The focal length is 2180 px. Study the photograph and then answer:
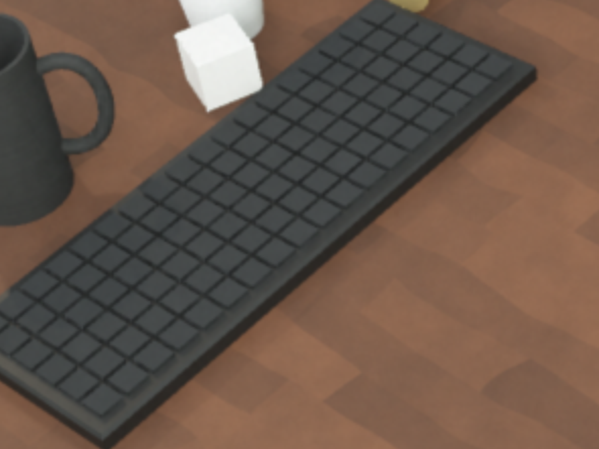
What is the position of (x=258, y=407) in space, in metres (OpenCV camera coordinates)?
(-0.021, 0.096, 1.151)

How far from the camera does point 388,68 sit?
4.301 feet

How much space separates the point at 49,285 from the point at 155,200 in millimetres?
84

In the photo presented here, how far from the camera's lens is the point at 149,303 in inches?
47.14

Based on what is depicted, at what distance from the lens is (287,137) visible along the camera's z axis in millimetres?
1280

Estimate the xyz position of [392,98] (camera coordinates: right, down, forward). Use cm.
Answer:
(5.5, -7.5, 129.0)

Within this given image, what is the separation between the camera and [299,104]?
1300 mm

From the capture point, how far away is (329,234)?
1.22 metres

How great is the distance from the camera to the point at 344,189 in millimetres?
1238

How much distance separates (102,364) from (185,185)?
144mm

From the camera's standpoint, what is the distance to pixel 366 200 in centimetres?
123.3

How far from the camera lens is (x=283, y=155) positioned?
1269 mm
